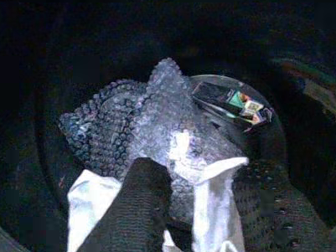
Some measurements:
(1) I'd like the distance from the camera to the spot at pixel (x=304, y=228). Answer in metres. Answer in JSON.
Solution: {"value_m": 0.062}
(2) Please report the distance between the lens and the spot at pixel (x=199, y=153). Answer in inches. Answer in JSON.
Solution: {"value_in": 13.1}
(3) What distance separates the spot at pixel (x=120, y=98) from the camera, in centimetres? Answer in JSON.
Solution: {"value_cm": 33.4}
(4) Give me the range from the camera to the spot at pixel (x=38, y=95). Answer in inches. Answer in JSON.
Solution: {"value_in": 10.8}
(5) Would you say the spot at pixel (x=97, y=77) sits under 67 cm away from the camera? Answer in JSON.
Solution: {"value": true}
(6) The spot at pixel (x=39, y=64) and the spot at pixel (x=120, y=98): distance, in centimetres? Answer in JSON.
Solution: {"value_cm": 8.6}
